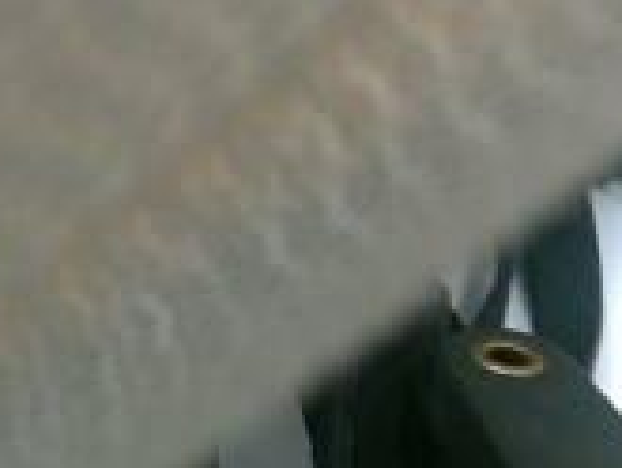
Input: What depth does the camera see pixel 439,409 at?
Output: Around 7.7 cm.
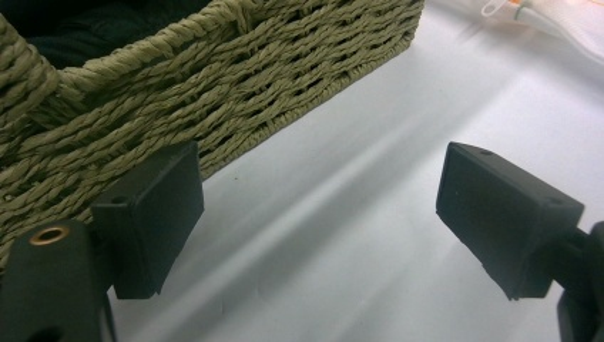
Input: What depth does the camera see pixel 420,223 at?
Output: Around 12.8 cm.
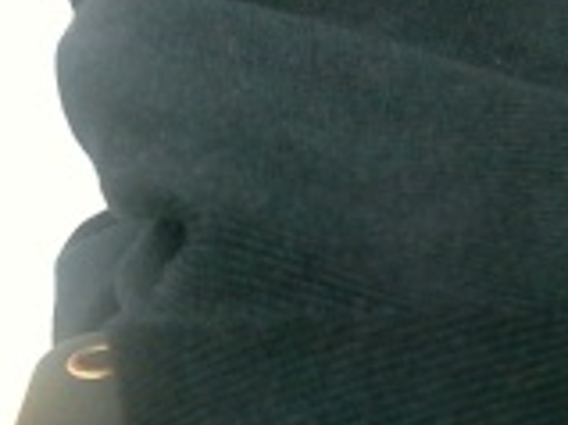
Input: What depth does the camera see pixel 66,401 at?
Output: Around 7.9 cm.
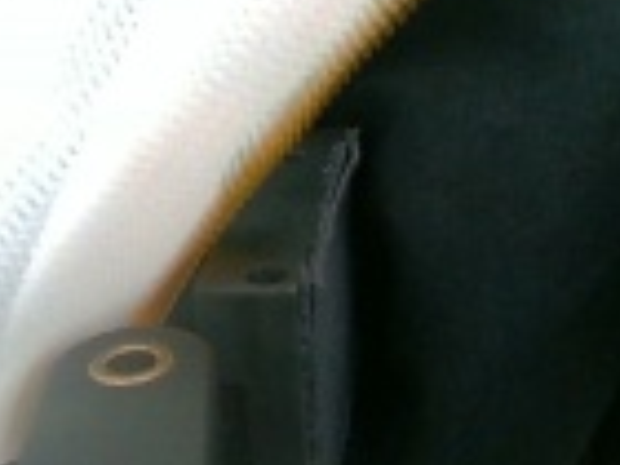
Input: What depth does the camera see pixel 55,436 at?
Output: Around 6.9 cm.
